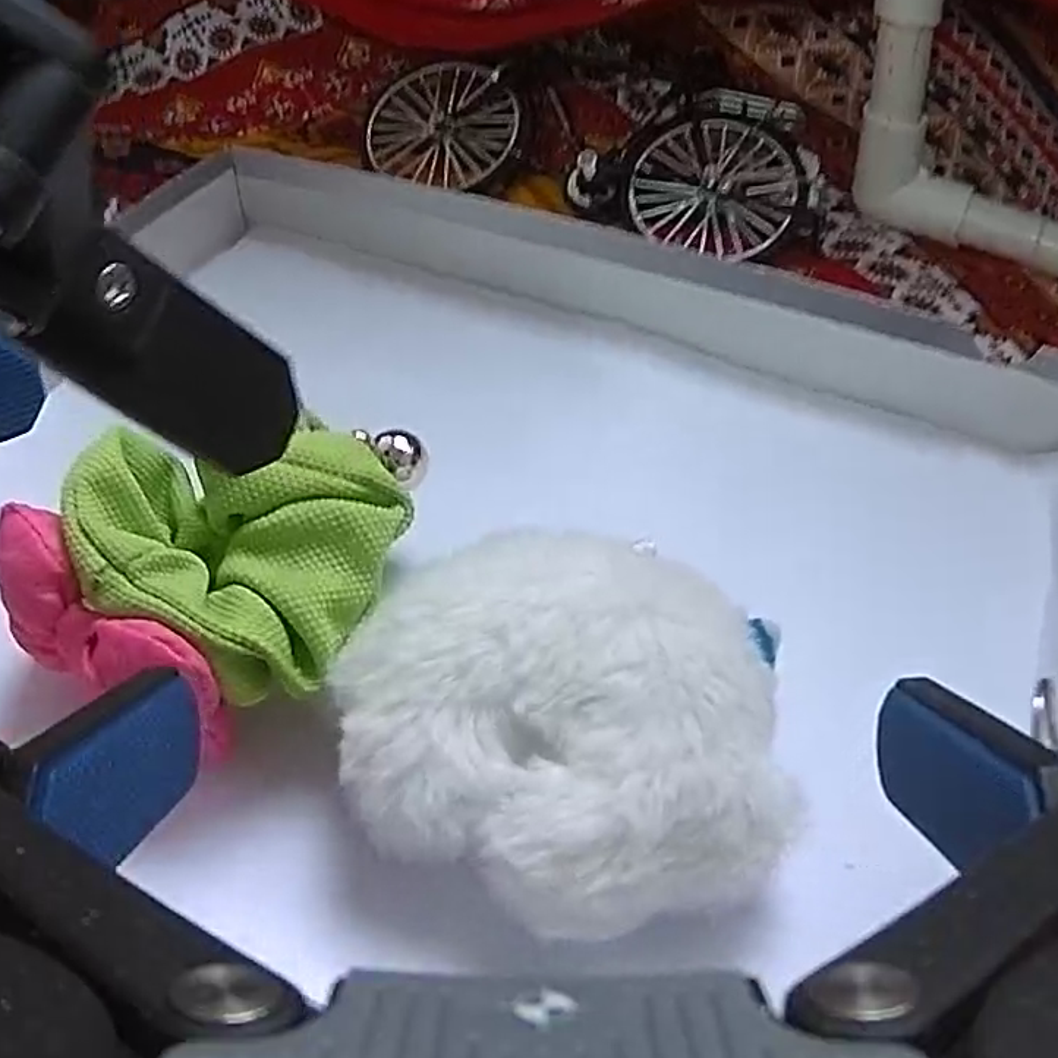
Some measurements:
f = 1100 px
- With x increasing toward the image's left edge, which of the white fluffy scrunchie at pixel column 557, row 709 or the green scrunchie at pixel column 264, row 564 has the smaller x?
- the white fluffy scrunchie
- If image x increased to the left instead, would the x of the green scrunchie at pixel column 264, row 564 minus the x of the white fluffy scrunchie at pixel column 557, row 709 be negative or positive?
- positive
